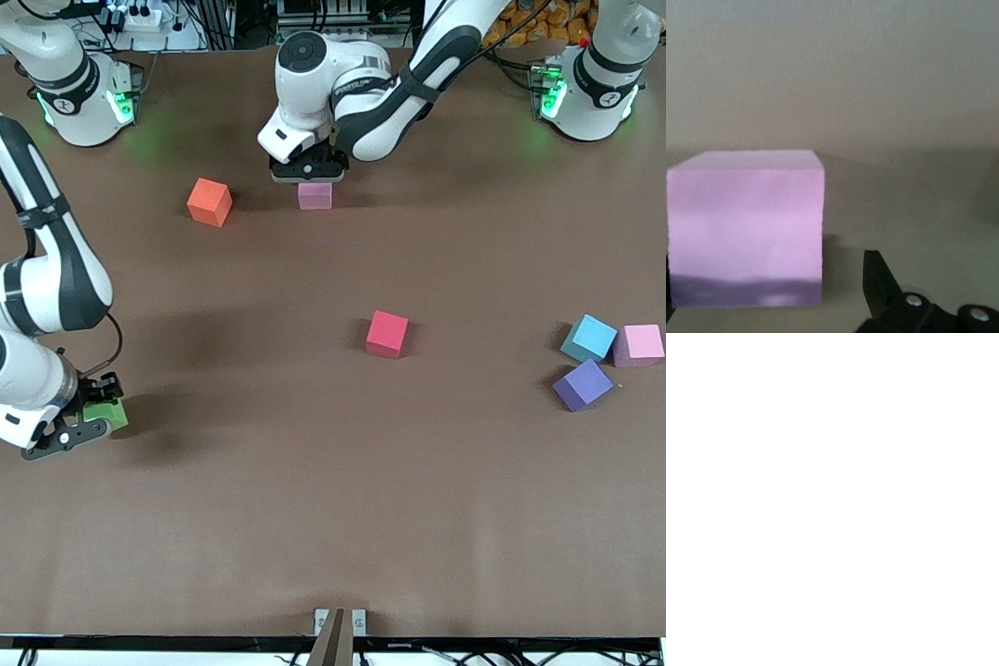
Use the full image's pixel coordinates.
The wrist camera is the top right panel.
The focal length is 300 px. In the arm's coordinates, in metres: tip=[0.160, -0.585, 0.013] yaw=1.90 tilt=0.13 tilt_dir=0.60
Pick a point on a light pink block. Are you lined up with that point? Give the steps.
Light pink block: at (746, 225)
Spot straight below the gripper: (777, 247)
Offset right in the picture ≈ -0.009 m
Offset up in the picture ≈ 0.042 m
Picture right, in the arm's axes = (cos(yaw), sin(yaw)) = (cos(1.90), sin(1.90)) = (-0.323, 0.946)
Picture up, in the arm's axes = (-sin(yaw), cos(yaw)) = (-0.946, -0.323)
Move = offset right × picture right + offset up × picture up = -0.009 × (-0.323, 0.946) + 0.042 × (-0.946, -0.323) = (-0.037, -0.022) m
Goal = tip + move = (0.160, -0.585) + (-0.037, -0.022) = (0.123, -0.607) m
Length of the move = √((-0.037)² + (-0.022)²) = 0.043 m
Lined up (within 0.02 m)? 0.043 ≥ 0.02, so no
